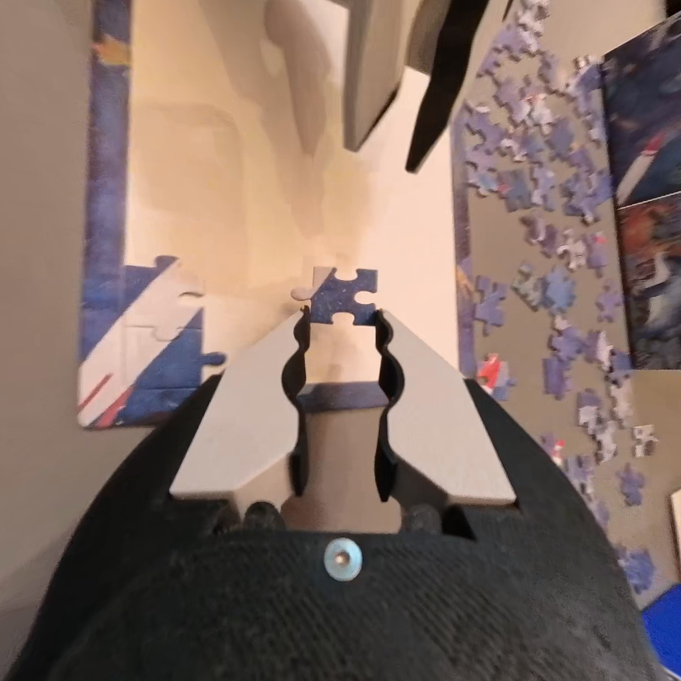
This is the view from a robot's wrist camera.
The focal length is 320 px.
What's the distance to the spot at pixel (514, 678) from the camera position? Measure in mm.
The depth is 39 millimetres.
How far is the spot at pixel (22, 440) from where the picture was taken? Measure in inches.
Looks like 4.9 inches.
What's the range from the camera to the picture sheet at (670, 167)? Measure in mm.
The picture sheet at (670, 167) sits about 269 millimetres away.
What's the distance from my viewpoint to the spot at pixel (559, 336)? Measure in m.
0.253 metres, roughly.
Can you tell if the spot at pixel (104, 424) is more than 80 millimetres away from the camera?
yep
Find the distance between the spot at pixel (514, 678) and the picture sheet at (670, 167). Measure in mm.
Close to 398 millimetres.
